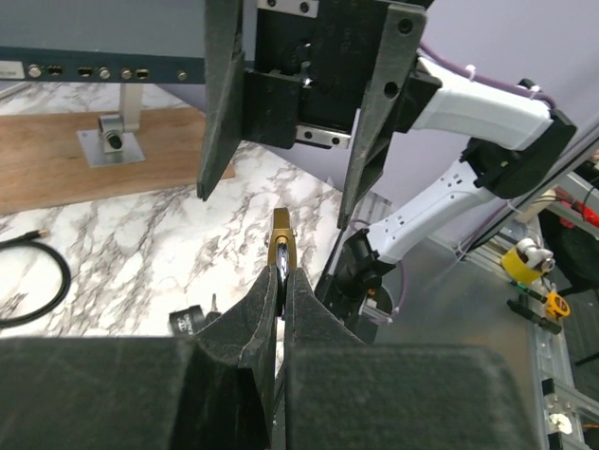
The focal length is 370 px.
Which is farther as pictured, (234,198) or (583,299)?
(583,299)

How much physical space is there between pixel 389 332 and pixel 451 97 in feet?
1.57

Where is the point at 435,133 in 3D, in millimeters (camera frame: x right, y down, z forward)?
(290, -195, 788)

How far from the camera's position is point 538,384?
0.76 metres

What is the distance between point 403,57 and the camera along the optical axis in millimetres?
198

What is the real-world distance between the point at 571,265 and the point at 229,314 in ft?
5.72

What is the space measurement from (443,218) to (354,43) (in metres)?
0.39

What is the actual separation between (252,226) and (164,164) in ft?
0.71

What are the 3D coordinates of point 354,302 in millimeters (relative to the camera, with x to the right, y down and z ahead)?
(106, 147, 705)

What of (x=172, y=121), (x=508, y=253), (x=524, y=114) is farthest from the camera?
(x=508, y=253)

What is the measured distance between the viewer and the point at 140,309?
0.57 metres

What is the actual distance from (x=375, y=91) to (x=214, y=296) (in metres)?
0.50

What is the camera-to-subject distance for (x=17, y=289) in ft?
1.72

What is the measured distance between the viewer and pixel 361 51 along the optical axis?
0.22m

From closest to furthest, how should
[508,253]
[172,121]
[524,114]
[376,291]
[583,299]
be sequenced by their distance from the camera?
1. [524,114]
2. [376,291]
3. [172,121]
4. [508,253]
5. [583,299]

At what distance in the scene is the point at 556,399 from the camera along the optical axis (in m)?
0.73

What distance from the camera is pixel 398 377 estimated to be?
32mm

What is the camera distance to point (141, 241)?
639 millimetres

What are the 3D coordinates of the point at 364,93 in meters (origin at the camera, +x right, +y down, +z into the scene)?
(0.041, -0.082, 0.232)

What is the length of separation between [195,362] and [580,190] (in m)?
0.88

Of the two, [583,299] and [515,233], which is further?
[583,299]

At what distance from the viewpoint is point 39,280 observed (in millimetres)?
541

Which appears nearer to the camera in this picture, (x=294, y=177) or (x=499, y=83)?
(x=499, y=83)
